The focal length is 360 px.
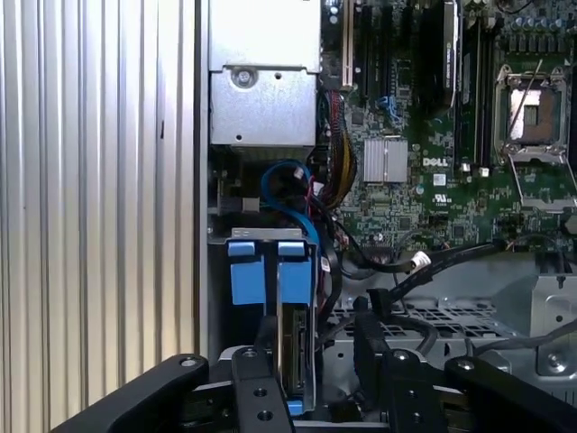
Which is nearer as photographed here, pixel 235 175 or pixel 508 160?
pixel 235 175

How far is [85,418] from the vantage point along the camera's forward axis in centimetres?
8.0

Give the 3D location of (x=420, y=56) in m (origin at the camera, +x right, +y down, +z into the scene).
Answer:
(0.128, -0.159, 0.344)

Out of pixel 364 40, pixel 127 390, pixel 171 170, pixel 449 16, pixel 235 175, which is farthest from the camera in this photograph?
pixel 171 170

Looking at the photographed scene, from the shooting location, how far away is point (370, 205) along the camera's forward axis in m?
0.36

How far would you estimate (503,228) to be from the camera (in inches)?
14.55

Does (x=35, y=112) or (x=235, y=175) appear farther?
(x=35, y=112)

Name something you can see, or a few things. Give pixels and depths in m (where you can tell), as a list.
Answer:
- disk (296, 347): 0.234 m
- blue cable (264, 184)
- white plug (419, 261)

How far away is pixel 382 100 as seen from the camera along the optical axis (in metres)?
0.35

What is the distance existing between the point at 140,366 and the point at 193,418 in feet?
1.07

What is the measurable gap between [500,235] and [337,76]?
0.24 meters

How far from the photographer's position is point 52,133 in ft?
1.19

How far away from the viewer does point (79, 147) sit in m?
0.36

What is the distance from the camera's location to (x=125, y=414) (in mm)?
82

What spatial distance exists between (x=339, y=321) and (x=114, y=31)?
0.37 meters

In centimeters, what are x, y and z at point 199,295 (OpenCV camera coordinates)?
(-5.3, 4.4, 21.0)

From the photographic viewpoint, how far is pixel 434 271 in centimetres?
34.3

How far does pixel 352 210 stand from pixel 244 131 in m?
0.18
